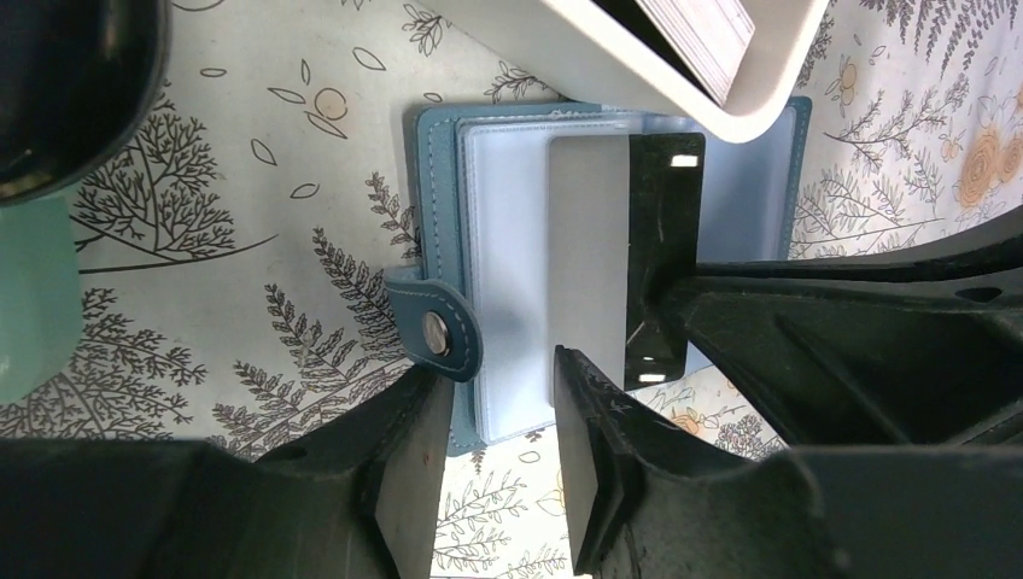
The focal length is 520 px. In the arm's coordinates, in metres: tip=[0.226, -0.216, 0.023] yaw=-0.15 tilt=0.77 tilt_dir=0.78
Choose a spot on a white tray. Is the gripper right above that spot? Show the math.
White tray: at (623, 69)
Spot straight below the gripper: (496, 353)
Offset right in the picture ≈ 0.000 m
Offset up in the picture ≈ 0.073 m
Picture right, in the arm's axes = (cos(yaw), sin(yaw)) = (cos(-0.15), sin(-0.15)) = (0.989, -0.149)
Picture up, in the arm's axes = (-sin(yaw), cos(yaw)) = (0.149, 0.989)
Move = offset right × picture right + offset up × picture up = 0.000 × (0.989, -0.149) + 0.073 × (0.149, 0.989) = (0.011, 0.072) m
Target = tip + move = (0.226, -0.216) + (0.011, 0.072) = (0.237, -0.144) m
Distance to move = √(0.011² + 0.072²) = 0.073 m
Lined up (within 0.02 m)? 0.073 ≥ 0.02, so no
